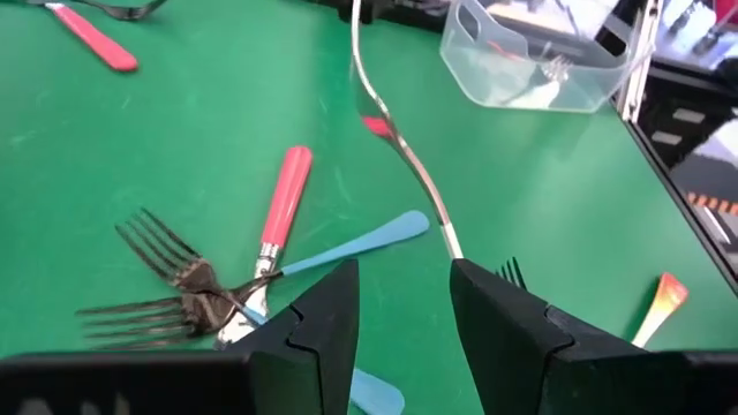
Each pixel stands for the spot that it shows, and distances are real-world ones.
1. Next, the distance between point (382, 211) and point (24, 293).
Roughly 7.9 inches in a straight line.
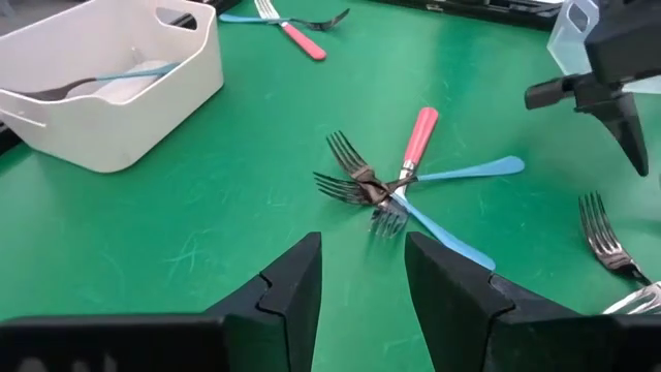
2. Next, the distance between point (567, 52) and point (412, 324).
Roughly 16.3 inches in a straight line.
